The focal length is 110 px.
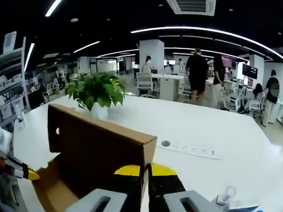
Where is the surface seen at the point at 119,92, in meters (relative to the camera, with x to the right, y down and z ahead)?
(-0.127, -0.077, 0.629)

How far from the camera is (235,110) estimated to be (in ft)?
6.087

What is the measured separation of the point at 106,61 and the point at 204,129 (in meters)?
5.716

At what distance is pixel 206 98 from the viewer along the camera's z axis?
8.157 feet

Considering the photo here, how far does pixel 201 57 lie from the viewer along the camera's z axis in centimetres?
214.7

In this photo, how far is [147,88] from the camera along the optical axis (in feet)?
10.714

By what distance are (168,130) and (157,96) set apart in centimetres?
285.4

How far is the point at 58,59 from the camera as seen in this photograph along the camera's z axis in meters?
4.234

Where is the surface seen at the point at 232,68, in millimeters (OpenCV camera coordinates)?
(2548, -1110, 2210)

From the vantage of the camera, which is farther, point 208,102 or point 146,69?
point 146,69

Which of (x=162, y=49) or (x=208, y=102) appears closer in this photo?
(x=208, y=102)

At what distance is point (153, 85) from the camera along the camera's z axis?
11.000 feet

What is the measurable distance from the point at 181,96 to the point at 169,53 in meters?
3.253

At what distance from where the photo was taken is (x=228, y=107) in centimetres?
206.4

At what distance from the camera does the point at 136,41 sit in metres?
5.030

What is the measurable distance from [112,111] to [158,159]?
524 mm

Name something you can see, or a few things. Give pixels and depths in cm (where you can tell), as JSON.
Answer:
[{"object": "white power strip", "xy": [190, 148], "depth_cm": 40.6}, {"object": "raised lid", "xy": [98, 150]}]

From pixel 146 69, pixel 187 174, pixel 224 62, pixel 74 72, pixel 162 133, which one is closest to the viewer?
pixel 187 174
